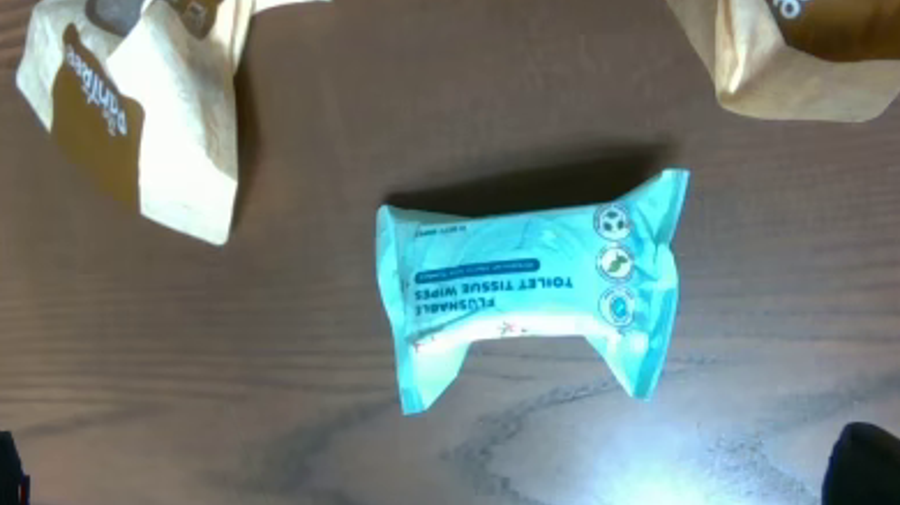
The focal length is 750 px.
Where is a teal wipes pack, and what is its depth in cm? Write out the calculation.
Location: (552, 270)
Edges: (385, 303), (677, 283)
Span in pixels = sqrt((677 - 385)**2 + (303 - 283)**2) = 293 px
True span ~ 11.4 cm
Depth = focal length * true span / span in pixels = 750 * 11.4 / 293 = 29.2 cm
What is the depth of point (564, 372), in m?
0.318
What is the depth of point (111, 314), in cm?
38.1
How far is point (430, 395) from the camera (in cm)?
29.6
